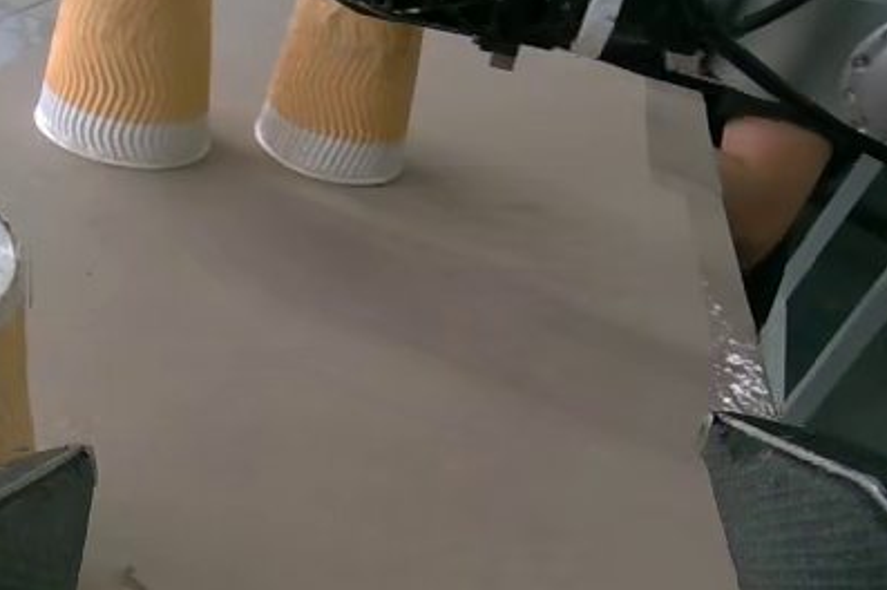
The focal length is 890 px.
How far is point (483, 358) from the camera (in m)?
0.309
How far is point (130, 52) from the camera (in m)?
0.327
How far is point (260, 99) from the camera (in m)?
0.433
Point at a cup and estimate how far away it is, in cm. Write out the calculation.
Location: (124, 101)
Edges: (57, 20), (208, 51)
Apparent span = √((208 - 57)² + (51 - 20)²) = 154 px
Actual span ≈ 5.7 cm
Distance from the camera = focal length × actual span / apparent span = 890 × 5.7 / 154 = 32.9 cm
